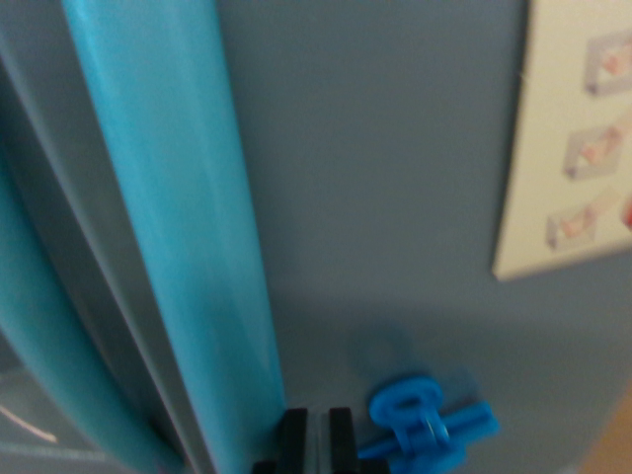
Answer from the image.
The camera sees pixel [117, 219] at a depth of 13.3cm.
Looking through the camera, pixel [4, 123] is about 11.7cm away.
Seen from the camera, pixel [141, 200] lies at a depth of 10.6cm.
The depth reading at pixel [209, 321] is 11.9cm.
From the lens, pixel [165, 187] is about 10.5cm away.
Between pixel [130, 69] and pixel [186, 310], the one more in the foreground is pixel [130, 69].
